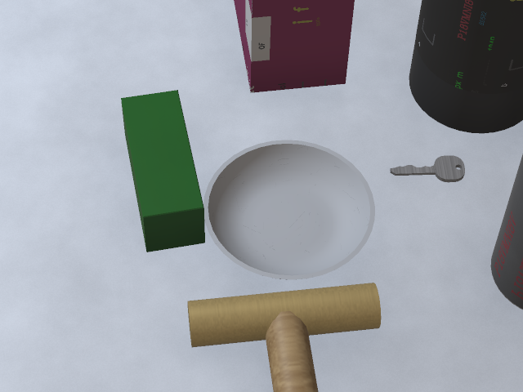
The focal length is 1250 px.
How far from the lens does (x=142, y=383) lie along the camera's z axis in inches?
28.26

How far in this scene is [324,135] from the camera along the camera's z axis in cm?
82.8

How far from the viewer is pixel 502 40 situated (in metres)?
0.76

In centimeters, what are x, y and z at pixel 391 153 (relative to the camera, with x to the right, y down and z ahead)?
(8.5, -2.8, 82.0)

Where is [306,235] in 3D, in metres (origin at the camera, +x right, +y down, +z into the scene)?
(0.028, 0.025, 0.776)

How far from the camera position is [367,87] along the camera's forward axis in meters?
0.85

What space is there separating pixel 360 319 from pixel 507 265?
9.2 cm

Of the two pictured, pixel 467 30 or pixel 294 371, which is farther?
pixel 467 30

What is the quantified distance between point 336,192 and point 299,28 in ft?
0.35

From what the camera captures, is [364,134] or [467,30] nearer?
[467,30]

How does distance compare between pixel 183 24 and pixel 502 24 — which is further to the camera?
pixel 183 24

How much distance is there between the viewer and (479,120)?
2.693 ft

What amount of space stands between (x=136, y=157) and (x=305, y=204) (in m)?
0.11

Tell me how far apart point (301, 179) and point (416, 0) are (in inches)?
7.40

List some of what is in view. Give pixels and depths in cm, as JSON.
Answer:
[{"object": "hammer", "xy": [285, 325], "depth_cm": 71.3}, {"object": "bowl", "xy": [288, 209], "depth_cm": 78.7}]

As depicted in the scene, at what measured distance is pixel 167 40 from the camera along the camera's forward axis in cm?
87.6

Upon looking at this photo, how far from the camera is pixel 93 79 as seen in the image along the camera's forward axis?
0.85 metres

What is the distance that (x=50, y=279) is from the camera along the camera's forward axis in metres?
0.76
